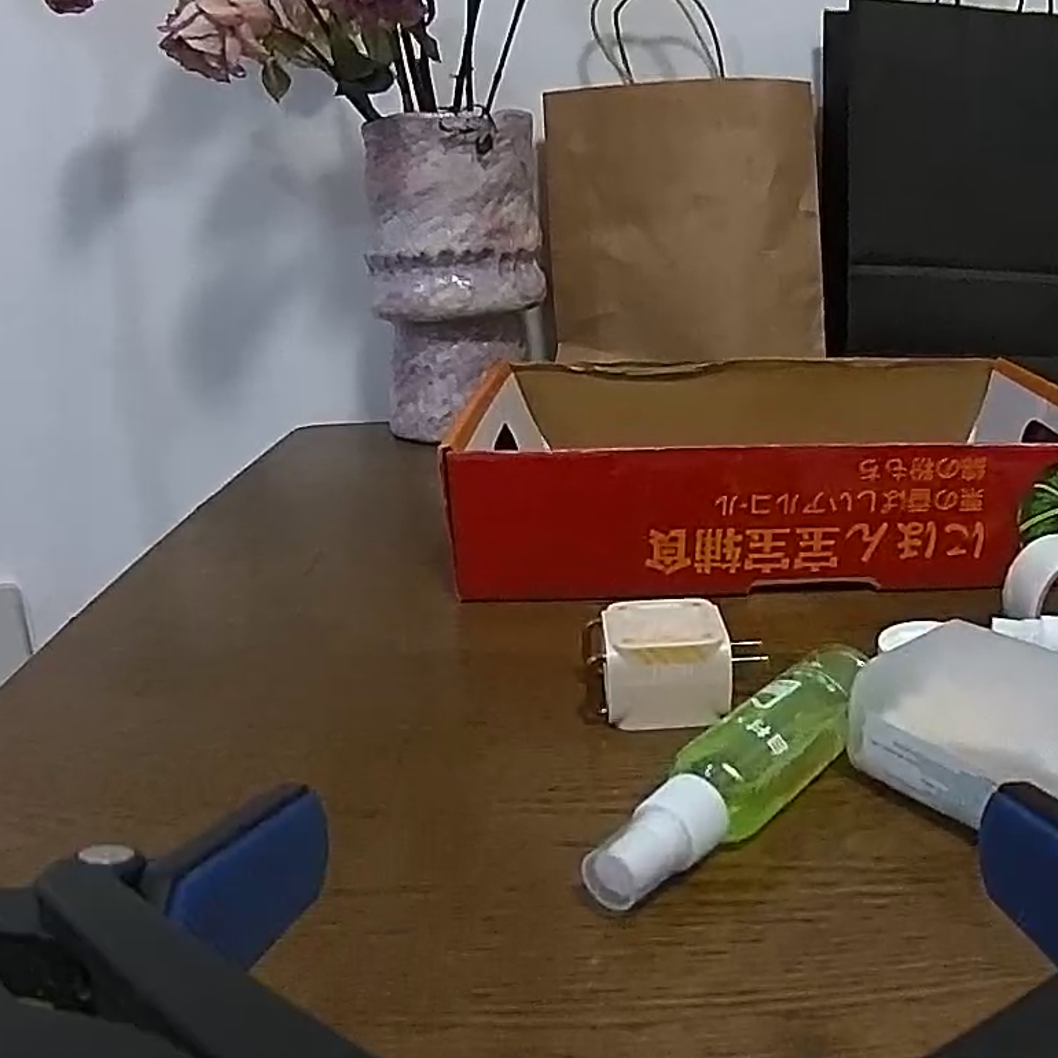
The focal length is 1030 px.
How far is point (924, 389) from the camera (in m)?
0.659
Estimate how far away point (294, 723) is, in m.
0.359
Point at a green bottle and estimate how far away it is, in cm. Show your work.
Position in the image: (734, 778)
Edge pixels: (693, 739), (768, 819)
Span in the image = √((768 - 693)² + (819 - 739)²) = 110 px
Physical span ≈ 3.2 cm
Distance = focal length · physical span / span in the image = 1030 · 3.2 / 110 = 30.0 cm
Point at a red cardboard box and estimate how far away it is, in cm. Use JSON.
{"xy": [734, 474], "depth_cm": 43.9}
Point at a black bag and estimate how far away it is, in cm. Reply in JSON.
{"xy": [994, 151], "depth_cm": 67.6}
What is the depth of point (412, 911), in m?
0.261
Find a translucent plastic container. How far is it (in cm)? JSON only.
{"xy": [963, 711], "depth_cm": 28.5}
